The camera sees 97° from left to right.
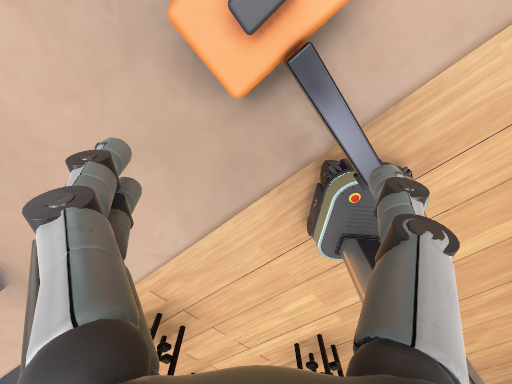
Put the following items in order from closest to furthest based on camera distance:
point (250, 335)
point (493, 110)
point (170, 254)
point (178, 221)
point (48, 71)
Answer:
point (48, 71) → point (178, 221) → point (170, 254) → point (493, 110) → point (250, 335)

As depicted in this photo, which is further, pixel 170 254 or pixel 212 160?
pixel 170 254

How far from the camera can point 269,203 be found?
49.57 inches

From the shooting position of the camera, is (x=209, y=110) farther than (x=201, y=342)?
No

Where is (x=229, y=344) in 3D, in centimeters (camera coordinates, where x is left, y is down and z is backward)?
(24.0, 138.4, -206.1)

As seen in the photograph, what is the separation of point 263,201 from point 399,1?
1.081 meters

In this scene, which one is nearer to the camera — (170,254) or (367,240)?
(170,254)

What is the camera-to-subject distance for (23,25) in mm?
202

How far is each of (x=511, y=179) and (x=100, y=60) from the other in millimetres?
1783

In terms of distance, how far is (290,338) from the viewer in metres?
2.016

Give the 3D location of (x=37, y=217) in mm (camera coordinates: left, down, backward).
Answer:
(59, 7, -61)

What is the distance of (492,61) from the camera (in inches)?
35.83

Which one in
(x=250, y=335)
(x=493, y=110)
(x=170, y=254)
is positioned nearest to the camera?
(x=170, y=254)

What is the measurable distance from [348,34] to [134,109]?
222mm

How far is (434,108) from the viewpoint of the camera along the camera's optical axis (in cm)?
100.3

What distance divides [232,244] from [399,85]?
4.260 feet

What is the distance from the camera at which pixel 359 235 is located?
1045 mm

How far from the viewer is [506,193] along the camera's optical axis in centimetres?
123.9

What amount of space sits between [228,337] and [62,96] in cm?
223.9

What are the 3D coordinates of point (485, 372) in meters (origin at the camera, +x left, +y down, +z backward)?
(-2.441, 1.920, -2.416)

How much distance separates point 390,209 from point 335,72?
181 mm

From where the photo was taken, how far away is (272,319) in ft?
6.091

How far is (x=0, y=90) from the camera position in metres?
0.229
